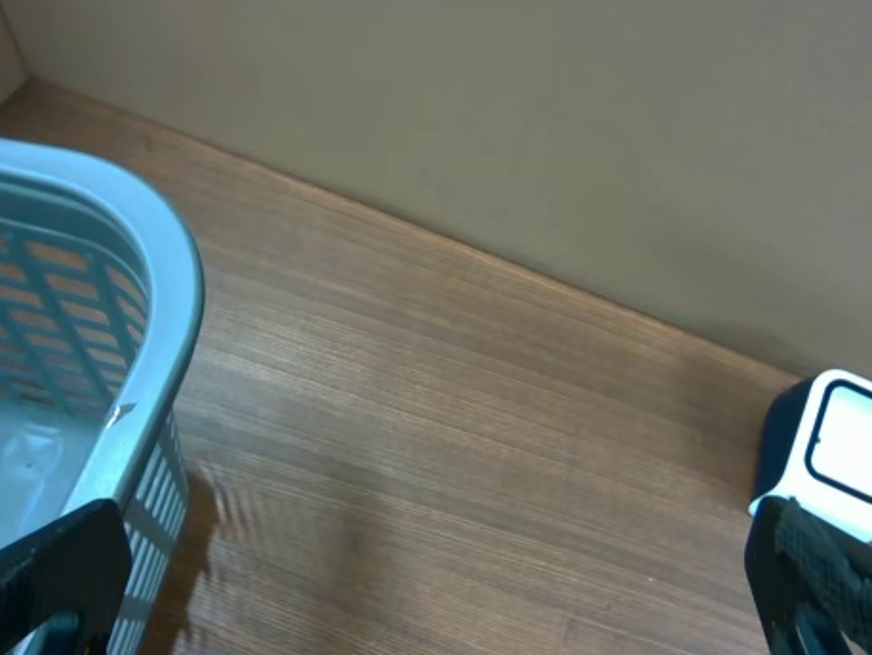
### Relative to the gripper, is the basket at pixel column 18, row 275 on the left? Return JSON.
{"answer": true}

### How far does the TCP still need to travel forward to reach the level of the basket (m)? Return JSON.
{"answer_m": 0.205}

